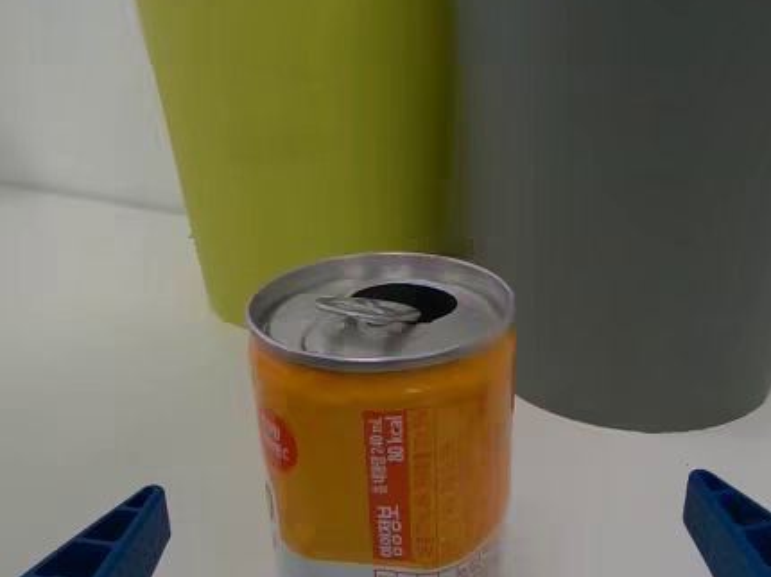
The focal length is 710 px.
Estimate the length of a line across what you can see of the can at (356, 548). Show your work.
Real size ≈ 4.5 cm
Opposite edges: (277, 548), (499, 548)
Size in pixels = 499 - 277 = 222 px
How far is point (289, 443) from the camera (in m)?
0.124
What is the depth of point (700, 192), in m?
0.273
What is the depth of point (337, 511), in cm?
12.6
